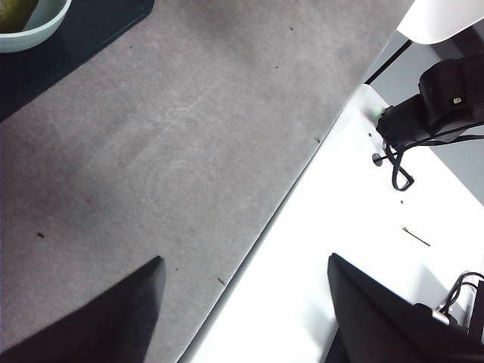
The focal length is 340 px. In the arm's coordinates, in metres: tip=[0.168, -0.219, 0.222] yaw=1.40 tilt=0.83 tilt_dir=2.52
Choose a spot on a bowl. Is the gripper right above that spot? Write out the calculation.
Bowl: pixel (38, 31)
Where the gripper would land: (146, 294)
Offset right in the image ≈ -0.111 m
Offset up in the image ≈ 0.183 m
Image right, in the arm's axes = (cos(yaw), sin(yaw)) = (cos(1.40), sin(1.40)) = (0.170, 0.985)
Image up, in the arm's axes = (-sin(yaw), cos(yaw)) = (-0.985, 0.170)
Move = offset right × image right + offset up × image up = -0.111 × (0.170, 0.985) + 0.183 × (-0.985, 0.170) = (-0.199, -0.078) m
Target = tip + move = (0.168, -0.219) + (-0.199, -0.078) = (-0.031, -0.297) m
Length of the move = √((-0.199)² + (-0.078)²) = 0.214 m
Lined up (within 0.02 m)? 0.214 ≥ 0.02, so no
